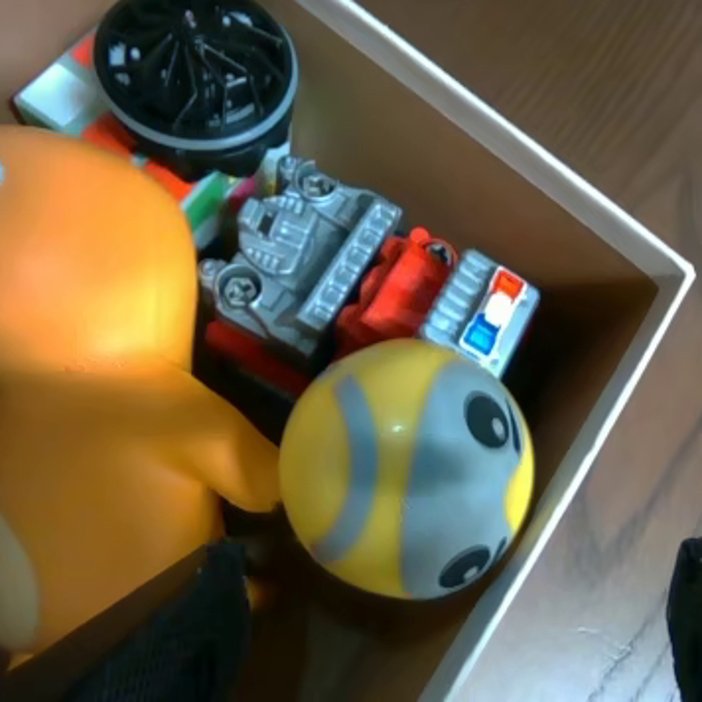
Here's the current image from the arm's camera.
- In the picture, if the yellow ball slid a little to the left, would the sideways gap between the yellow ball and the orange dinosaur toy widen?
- No
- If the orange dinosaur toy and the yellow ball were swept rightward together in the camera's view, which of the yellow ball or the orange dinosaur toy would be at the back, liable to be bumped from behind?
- The orange dinosaur toy
